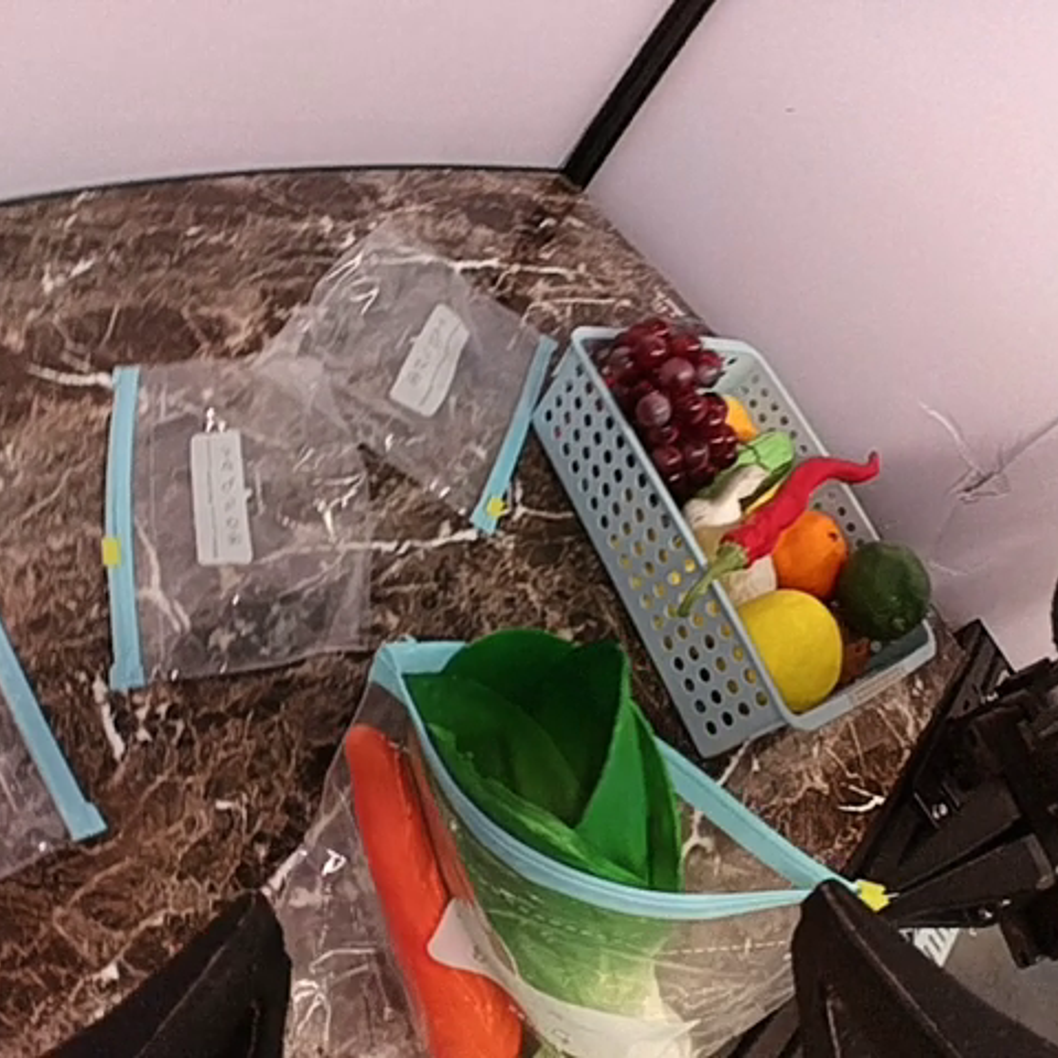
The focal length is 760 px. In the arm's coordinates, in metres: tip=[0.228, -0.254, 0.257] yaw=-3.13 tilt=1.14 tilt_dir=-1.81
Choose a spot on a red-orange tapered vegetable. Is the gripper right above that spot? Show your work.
Red-orange tapered vegetable: pixel (468, 1019)
Where the gripper would land: (255, 982)
Offset right in the picture ≈ 0.076 m
Offset up in the picture ≈ -0.009 m
Picture right, in the arm's axes = (cos(yaw), sin(yaw)) = (cos(-3.13), sin(-3.13)) = (-1.000, -0.012)
Picture up, in the arm's axes = (-sin(yaw), cos(yaw)) = (0.012, -1.000)
Move = offset right × picture right + offset up × picture up = 0.076 × (-1.000, -0.012) + (-0.009) × (0.012, -1.000) = (-0.076, 0.008) m
Target = tip + move = (0.228, -0.254) + (-0.076, 0.008) = (0.152, -0.246) m
Distance to move = √((-0.076)² + 0.008²) = 0.076 m
Lined up (within 0.02 m)? 0.076 ≥ 0.02, so no
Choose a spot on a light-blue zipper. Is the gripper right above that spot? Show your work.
Light-blue zipper: pixel (792, 869)
Where the gripper would land: (255, 982)
Offset right in the picture ≈ 0.145 m
Offset up in the picture ≈ 0.036 m
Picture right, in the arm's axes = (cos(yaw), sin(yaw)) = (cos(-3.13), sin(-3.13)) = (-1.000, -0.012)
Picture up, in the arm's axes = (-sin(yaw), cos(yaw)) = (0.012, -1.000)
Move = offset right × picture right + offset up × picture up = 0.145 × (-1.000, -0.012) + 0.036 × (0.012, -1.000) = (-0.145, -0.038) m
Target = tip + move = (0.228, -0.254) + (-0.145, -0.038) = (0.083, -0.292) m
Distance to move = √((-0.145)² + (-0.038)²) = 0.150 m
Lined up (within 0.02 m)? 0.150 ≥ 0.02, so no
